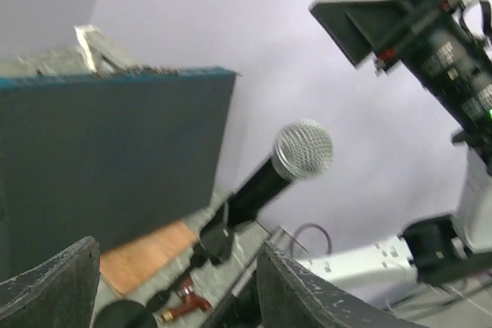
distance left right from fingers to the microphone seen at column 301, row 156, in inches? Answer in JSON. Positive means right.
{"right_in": 4}
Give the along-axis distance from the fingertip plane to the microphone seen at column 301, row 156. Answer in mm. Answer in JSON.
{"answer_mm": 160}
